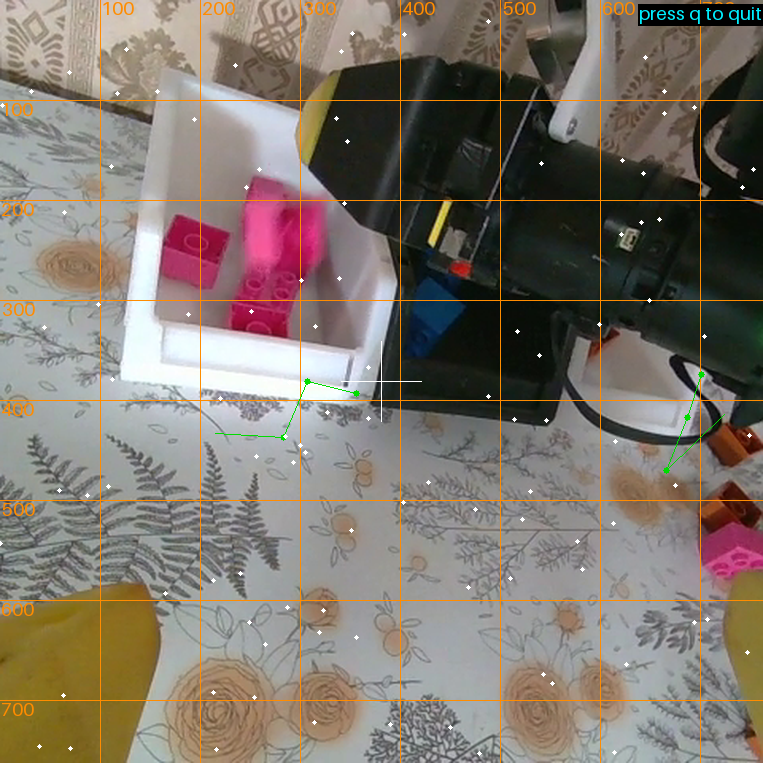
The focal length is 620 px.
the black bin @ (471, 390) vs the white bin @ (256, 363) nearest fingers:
the white bin
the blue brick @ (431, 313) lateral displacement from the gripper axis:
left by 0.1 centimetres
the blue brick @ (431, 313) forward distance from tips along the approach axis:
29.3 centimetres
